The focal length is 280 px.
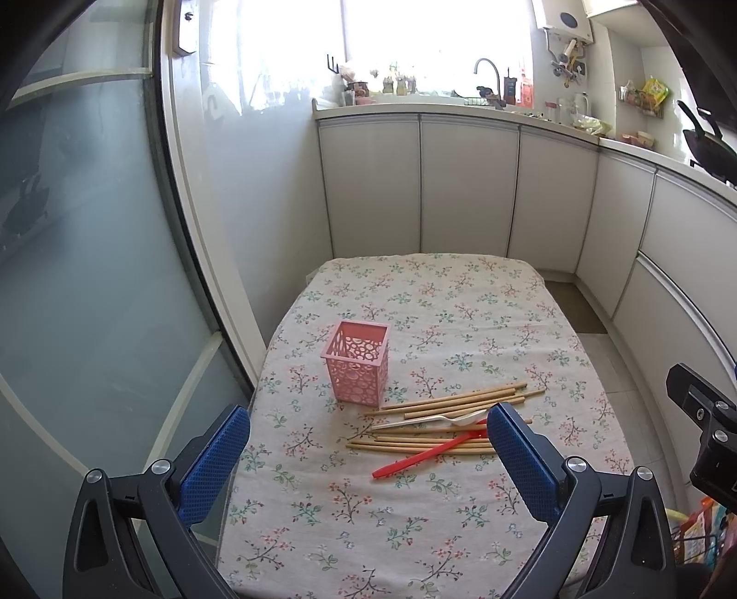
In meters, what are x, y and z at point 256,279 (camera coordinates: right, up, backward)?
(-0.285, 0.111, -0.670)

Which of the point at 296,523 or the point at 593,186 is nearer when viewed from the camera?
the point at 296,523

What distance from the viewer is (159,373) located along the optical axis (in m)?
0.249

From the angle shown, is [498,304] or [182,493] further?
[498,304]

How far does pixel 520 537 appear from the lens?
0.232 meters

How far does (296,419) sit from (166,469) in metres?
0.351

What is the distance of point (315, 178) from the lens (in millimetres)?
991

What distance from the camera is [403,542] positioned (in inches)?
9.95

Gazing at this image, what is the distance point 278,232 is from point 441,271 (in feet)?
1.540

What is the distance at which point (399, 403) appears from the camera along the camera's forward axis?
16.02 inches

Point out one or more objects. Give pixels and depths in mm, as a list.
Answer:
- red spoon (426, 455): 333 mm
- table (369, 530): 267 mm
- white spoon (458, 421): 360 mm
- empty pink basket (357, 364): 351 mm

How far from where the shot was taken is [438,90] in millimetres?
1168

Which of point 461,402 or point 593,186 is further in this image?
point 593,186

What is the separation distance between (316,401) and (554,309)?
21.66 inches

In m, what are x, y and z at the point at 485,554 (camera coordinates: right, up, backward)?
(0.134, -0.266, -0.226)

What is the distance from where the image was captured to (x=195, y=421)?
29.1 centimetres

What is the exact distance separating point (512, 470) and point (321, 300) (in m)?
0.580

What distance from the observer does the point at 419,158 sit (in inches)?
37.97
